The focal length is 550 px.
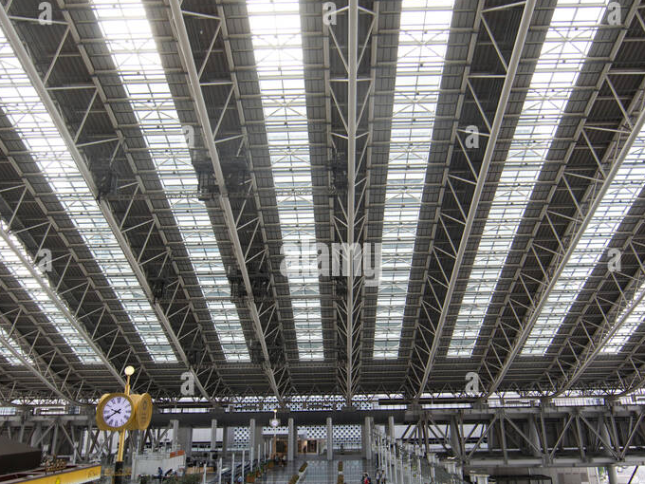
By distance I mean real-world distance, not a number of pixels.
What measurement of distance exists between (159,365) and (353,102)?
3521 centimetres

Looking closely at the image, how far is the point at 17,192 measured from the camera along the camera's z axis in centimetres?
2842

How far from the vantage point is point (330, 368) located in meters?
49.0

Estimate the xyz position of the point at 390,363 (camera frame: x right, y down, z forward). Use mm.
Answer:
(5956, 10782, 47087)

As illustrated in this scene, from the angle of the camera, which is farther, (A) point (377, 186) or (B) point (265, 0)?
(A) point (377, 186)

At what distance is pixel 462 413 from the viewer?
49.8 metres

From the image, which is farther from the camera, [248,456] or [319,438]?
[319,438]

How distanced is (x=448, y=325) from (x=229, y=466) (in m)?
28.7

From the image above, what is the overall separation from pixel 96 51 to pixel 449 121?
14.2m

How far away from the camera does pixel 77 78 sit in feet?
74.2

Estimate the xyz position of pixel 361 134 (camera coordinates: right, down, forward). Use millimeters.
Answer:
(1675, -4387, 23776)

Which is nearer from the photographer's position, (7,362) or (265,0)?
(265,0)

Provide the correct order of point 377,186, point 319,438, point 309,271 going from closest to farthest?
point 377,186, point 309,271, point 319,438

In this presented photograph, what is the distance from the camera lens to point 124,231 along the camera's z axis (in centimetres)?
2907

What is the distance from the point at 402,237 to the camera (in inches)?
1224

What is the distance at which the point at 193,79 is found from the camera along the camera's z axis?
19.8 metres

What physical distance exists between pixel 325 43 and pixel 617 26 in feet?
32.5

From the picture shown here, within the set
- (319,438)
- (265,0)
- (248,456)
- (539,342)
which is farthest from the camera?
(319,438)

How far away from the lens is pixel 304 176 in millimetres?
27055

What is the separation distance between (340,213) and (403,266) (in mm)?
7257

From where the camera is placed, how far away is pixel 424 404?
170 feet

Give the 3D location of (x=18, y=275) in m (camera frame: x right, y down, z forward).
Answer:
(-19.00, 2.26, 34.76)

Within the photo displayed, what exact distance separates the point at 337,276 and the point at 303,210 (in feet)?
15.0
